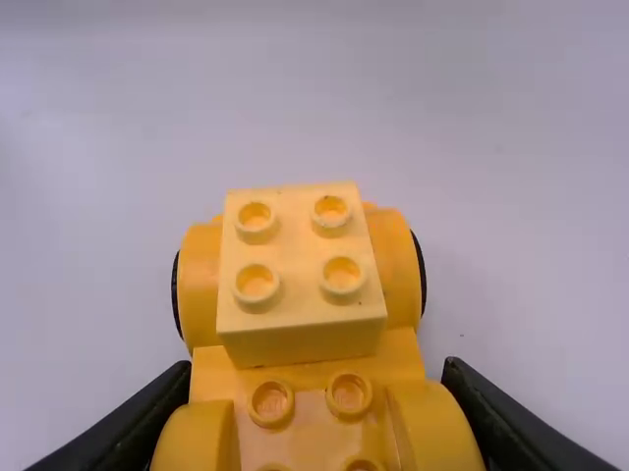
how far left right up down to get on the pale yellow block at [299, 264]
Reply in plain English. -> 0.004m left and 0.036m up should do it.
What distance separates the pale yellow block at [299, 264] from the camera? Reply in plain English. -> Maybe 0.074m.
